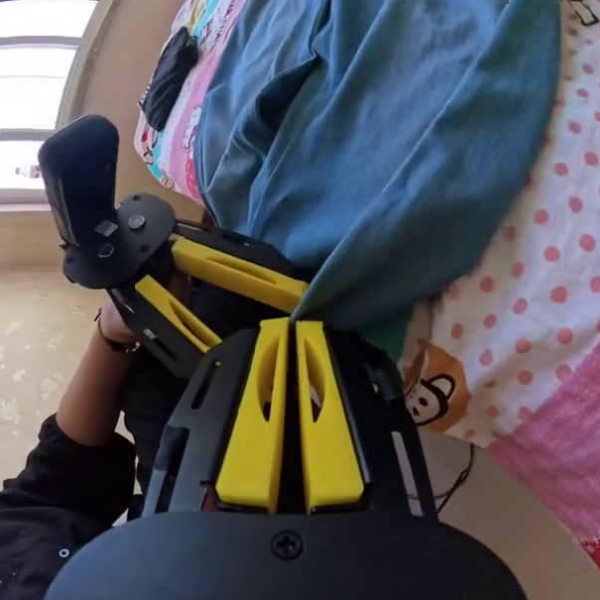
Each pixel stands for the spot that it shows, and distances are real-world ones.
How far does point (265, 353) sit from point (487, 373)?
114 millimetres

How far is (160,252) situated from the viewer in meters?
0.151

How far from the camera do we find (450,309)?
139 mm

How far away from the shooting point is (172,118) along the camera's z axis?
1.631 ft

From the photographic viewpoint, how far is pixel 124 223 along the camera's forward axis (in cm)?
15.7

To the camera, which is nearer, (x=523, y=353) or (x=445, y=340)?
(x=523, y=353)

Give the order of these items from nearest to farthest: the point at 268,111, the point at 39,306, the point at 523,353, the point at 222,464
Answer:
1. the point at 222,464
2. the point at 523,353
3. the point at 268,111
4. the point at 39,306

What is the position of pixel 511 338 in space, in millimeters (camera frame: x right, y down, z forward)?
(104, 16, 113)

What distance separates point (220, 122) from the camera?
293 mm

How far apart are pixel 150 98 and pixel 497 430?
868 millimetres

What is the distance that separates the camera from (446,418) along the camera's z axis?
146 millimetres

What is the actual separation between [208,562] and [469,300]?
152 millimetres

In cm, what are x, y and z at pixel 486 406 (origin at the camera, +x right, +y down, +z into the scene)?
(10.5, 5.5, 12.7)

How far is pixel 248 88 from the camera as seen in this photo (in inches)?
10.55

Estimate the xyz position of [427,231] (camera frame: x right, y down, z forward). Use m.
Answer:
(0.061, -0.033, 0.123)

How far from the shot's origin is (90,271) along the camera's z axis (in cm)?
13.8

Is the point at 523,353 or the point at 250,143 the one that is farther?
the point at 250,143

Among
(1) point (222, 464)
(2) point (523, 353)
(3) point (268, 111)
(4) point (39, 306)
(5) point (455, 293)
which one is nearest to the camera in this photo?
(1) point (222, 464)

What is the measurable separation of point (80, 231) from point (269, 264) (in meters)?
0.125

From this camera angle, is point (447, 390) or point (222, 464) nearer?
point (222, 464)

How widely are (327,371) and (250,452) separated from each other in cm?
3.8

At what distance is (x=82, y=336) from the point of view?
835mm

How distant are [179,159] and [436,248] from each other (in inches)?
18.97
